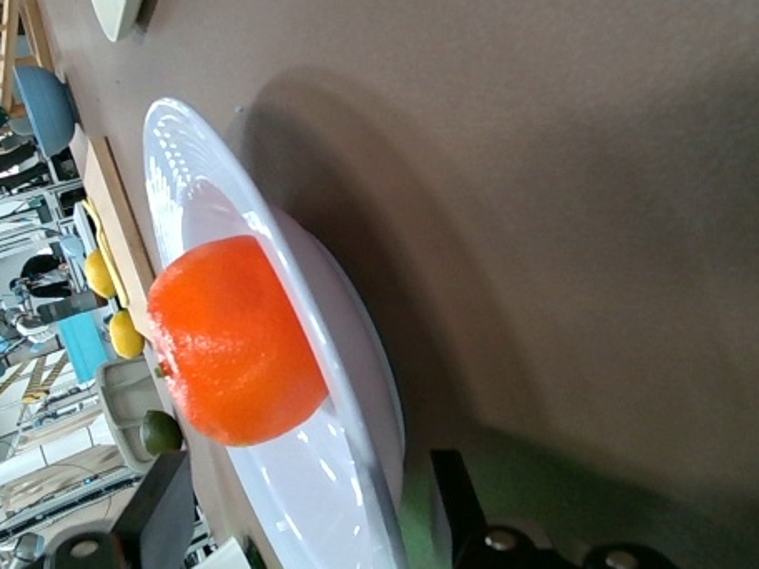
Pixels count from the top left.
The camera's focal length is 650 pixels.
Relative to the end effector, the orange @ x=238, y=363 falls on the left.
The end-effector-frame vertical offset from the gripper line to the orange @ x=238, y=363 comes out to 18mm up.
The gap between the jaw tips and the plate @ x=320, y=484 is about 123mm.
The forward distance from the fingertips along the approach axis to the orange @ x=238, y=363 is 37mm.
